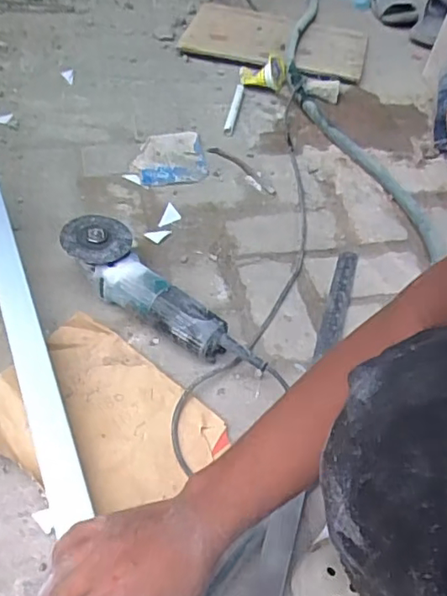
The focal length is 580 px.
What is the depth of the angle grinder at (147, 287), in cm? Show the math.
Opposite edges: (101, 216), (261, 370)
True size ~ 29.8 cm
Apparent size = sqrt((261 - 101)**2 + (370 - 216)**2) = 222 px
Distance from the camera = focal length * true size / apparent size = 580 * 29.8 / 222 = 77.9 cm
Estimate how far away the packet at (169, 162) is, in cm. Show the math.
Opposite edges: (130, 166), (208, 166)
True size ~ 13.8 cm
Apparent size = 208 - 130 = 78 px
Distance from the camera = focal length * true size / apparent size = 580 * 13.8 / 78 = 102.6 cm
